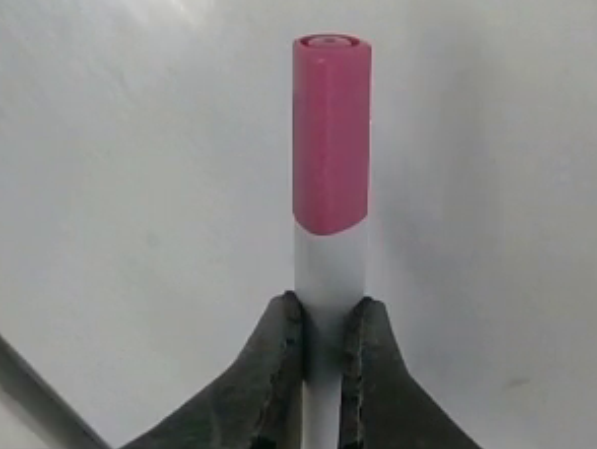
As far as I can tell, the thin white pen at (329,151) is 12.6 cm from the camera.
Along the camera's viewing axis, the spot at (332,303) is 13.6 cm out.
Measured in 3D, the distance from the spot at (283,350) to the thin white pen at (329,151) is 3.2 cm.
The distance from the camera to the spot at (139,417) comes out to 23.0 cm.
Measured point to point, the spot at (139,417) and the spot at (415,124) are 11.4 cm apart.
